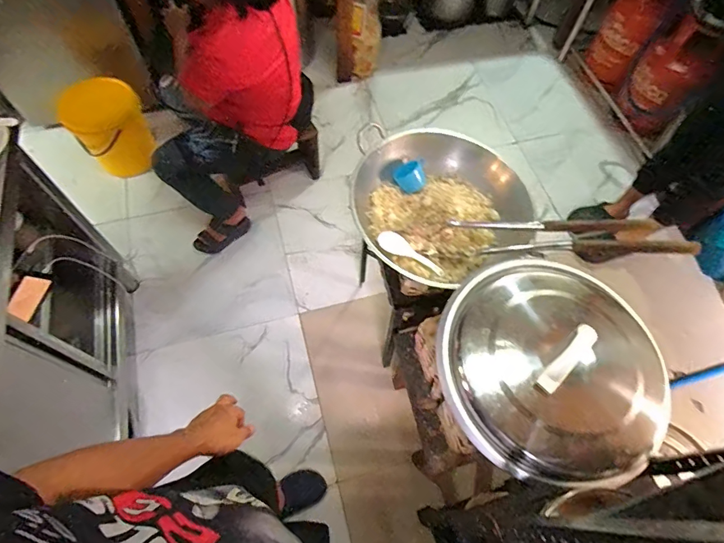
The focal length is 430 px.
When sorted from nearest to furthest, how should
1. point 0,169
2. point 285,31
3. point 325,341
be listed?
point 0,169 → point 285,31 → point 325,341

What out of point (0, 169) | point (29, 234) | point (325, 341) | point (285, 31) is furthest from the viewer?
point (325, 341)

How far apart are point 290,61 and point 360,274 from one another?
0.798 metres

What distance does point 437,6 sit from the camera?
8.209 feet

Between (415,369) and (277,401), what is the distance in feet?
2.026

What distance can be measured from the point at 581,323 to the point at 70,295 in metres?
1.337

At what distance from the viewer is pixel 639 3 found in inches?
76.34

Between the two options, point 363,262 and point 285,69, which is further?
point 363,262

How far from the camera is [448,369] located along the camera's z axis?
81.5 centimetres

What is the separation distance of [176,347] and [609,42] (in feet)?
7.937

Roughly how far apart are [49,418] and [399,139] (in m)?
1.132

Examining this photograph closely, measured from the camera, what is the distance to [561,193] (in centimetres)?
234.3

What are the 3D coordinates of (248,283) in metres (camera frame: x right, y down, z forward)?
(-0.440, 0.047, 1.667)

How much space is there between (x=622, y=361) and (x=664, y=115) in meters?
1.607

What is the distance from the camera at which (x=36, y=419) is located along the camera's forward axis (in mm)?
1037

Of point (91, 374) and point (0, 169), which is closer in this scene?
point (0, 169)

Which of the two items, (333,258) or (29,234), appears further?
(333,258)

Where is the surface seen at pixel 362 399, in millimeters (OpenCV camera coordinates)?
(1, 453, 1531)

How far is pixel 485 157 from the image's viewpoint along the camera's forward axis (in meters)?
1.076

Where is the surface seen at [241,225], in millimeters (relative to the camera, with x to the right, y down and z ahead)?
(-516, -198, 1845)

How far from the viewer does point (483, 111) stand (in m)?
2.255

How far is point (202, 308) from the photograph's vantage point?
1628 millimetres

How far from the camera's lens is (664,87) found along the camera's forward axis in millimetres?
1881
